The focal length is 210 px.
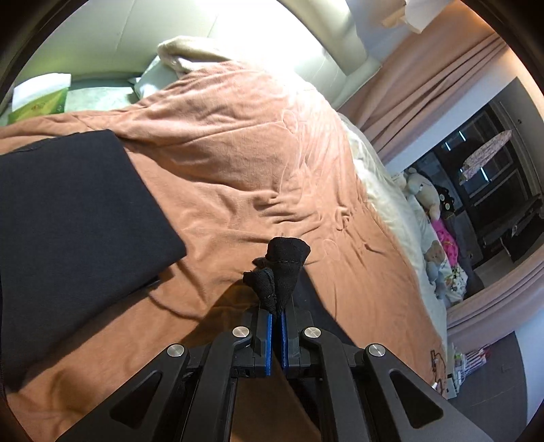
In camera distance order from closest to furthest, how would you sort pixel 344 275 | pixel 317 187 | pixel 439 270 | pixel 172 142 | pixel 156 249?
1. pixel 156 249
2. pixel 172 142
3. pixel 344 275
4. pixel 317 187
5. pixel 439 270

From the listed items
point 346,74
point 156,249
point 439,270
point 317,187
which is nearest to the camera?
point 156,249

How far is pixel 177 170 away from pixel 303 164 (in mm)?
274

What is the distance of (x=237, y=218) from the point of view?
0.314 meters

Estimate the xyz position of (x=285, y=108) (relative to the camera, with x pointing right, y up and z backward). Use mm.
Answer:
(23, 241, -343)

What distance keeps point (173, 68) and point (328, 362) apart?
0.462 metres

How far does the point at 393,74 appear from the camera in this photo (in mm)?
883

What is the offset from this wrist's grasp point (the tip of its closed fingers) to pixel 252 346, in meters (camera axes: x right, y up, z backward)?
(-0.008, -0.009, 0.056)

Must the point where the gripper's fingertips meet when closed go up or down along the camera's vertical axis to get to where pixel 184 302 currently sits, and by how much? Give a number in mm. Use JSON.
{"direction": "down", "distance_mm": 38}

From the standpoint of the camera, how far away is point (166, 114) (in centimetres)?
25.4

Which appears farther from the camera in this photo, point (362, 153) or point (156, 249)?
point (362, 153)

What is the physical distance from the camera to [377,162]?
0.976 metres

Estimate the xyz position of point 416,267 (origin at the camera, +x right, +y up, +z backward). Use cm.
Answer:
(61.8, -13.4, -74.5)

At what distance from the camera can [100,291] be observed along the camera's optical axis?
0.125 meters

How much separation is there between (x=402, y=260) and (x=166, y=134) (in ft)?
2.740

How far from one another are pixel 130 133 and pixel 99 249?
0.655ft

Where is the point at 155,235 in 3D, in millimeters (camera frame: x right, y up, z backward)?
(-112, 1, -179)

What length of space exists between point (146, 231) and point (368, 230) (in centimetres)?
63.8

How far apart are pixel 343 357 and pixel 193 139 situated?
30.8 centimetres

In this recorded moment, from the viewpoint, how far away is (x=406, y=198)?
1182 mm

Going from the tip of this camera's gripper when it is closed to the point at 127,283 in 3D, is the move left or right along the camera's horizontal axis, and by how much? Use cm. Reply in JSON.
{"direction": "left", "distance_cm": 12.4}

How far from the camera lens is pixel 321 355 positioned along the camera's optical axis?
6.3 cm

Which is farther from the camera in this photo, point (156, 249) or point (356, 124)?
point (356, 124)

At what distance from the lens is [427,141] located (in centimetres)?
102.3

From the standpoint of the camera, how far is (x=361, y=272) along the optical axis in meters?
0.474

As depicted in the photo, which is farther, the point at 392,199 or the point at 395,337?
the point at 392,199

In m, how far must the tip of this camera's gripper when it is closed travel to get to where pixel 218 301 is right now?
0.129
